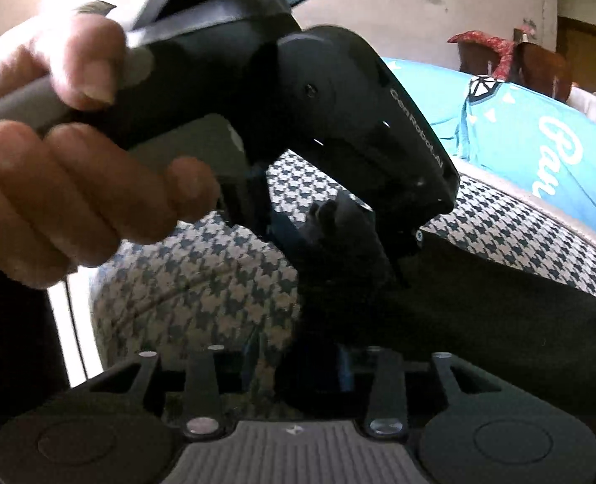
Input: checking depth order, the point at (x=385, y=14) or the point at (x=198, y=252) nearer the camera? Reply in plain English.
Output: Looking at the point at (x=385, y=14) and the point at (x=198, y=252), the camera sits closer to the point at (x=198, y=252).
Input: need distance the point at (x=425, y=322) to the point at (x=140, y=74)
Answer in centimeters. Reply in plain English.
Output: The distance from the point at (x=425, y=322) to the point at (x=140, y=74) is 20.7 cm.
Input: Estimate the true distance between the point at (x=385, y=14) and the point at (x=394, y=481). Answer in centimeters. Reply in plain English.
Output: The straight-line distance between the point at (x=385, y=14) and the point at (x=394, y=481) is 188.2 cm.
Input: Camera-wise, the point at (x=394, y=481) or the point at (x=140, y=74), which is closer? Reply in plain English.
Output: Out of the point at (x=394, y=481) and the point at (x=140, y=74), closest to the camera is the point at (x=394, y=481).
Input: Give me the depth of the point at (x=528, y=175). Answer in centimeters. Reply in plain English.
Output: The range from the camera to the point at (x=528, y=175) is 38.2 cm.
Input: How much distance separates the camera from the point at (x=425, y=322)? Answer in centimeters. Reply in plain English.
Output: The distance from the camera to the point at (x=425, y=322) is 19.2 cm.
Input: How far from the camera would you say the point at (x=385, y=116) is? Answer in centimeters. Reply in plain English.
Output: From the lens, the point at (x=385, y=116) is about 9.7 cm away.
